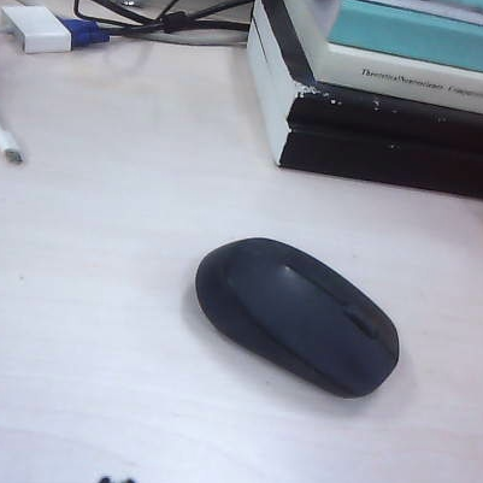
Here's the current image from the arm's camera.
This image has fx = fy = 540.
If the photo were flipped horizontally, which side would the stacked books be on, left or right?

Left.

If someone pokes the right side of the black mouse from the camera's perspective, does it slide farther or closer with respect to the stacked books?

Farther.

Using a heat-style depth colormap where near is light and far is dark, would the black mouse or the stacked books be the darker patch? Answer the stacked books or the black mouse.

The stacked books.

